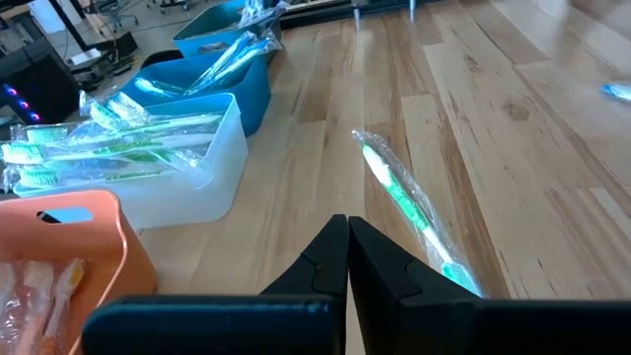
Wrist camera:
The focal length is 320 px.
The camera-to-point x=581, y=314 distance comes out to 3.5 cm.
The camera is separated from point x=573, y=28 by 43.4 cm.
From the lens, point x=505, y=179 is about 26.3 cm away.
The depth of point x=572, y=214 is 22.7 cm.
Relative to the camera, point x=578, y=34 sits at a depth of 42.0 cm.
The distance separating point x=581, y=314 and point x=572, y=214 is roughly 24.7 cm.
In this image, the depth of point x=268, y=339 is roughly 3.5 cm.
